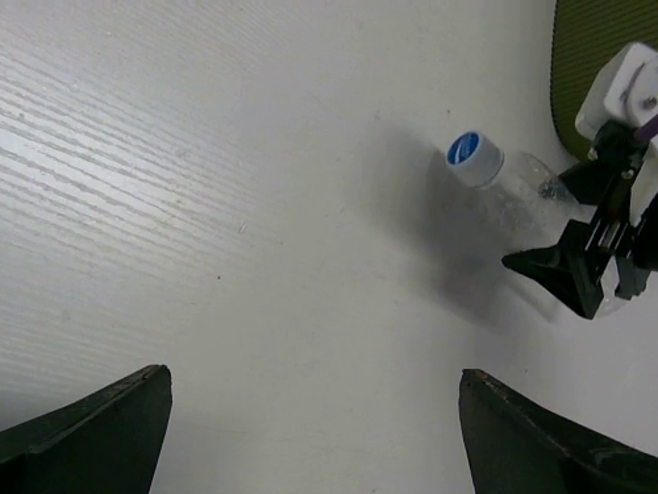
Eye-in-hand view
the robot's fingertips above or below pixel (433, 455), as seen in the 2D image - above
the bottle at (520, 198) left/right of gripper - right
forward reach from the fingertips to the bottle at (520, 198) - 21 centimetres
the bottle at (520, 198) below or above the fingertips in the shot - above
